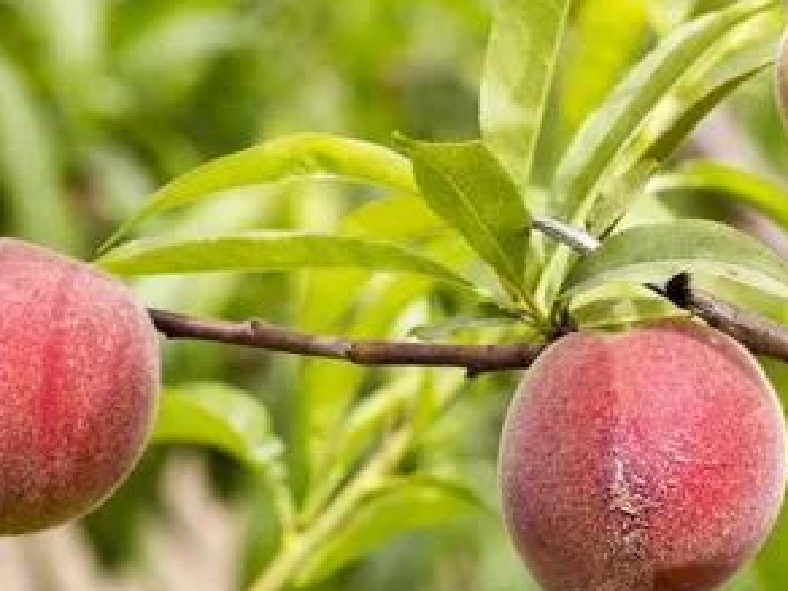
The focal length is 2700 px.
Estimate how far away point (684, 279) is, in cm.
57.5
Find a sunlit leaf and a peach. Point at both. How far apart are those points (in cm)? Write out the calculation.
Sunlit leaf: at (273, 255), depth ~ 61.0 cm
Peach: at (640, 470), depth ~ 55.6 cm
Difference across the image ~ 9.3 cm
Depth difference = 61.0 - 55.6 = 5.4 cm
Total distance = sqrt(difference across the image**2 + depth difference**2) = sqrt(9.3**2 + 5.4**2) = 10.8 cm
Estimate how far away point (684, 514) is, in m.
0.56
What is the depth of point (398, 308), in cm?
78.6
